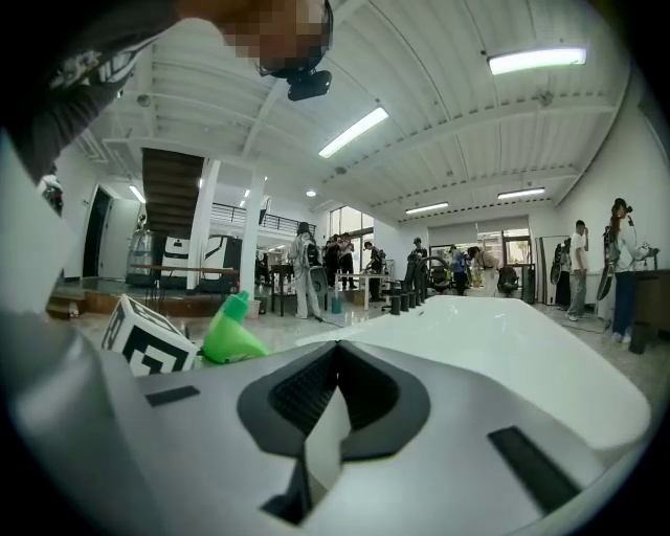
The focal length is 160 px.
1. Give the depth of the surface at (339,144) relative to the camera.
Somewhere near 205 cm.
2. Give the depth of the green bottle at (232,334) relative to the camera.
Somewhere near 17 cm.
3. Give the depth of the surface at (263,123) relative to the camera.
Somewhere near 167 cm.
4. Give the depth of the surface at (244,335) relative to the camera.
Somewhere near 18 cm.
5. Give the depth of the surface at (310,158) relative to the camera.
Somewhere near 281 cm.
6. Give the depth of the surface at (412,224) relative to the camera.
Somewhere near 532 cm.
